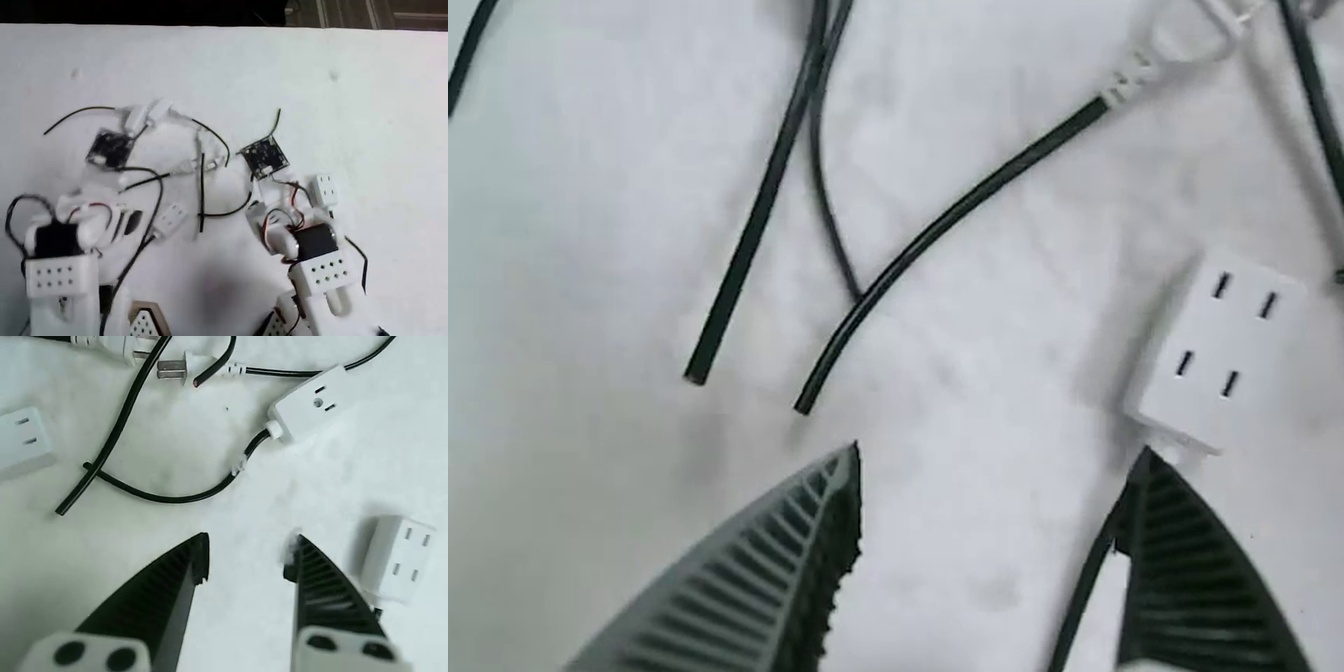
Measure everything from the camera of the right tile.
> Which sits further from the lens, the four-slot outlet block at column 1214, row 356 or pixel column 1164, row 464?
four-slot outlet block at column 1214, row 356
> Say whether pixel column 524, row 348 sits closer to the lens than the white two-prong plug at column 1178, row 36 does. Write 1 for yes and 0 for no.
0
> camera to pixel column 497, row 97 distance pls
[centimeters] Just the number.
24.3
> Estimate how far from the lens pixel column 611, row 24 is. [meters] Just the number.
0.236
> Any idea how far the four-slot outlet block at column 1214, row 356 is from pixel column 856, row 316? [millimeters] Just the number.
98
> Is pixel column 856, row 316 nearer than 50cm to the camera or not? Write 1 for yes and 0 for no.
1
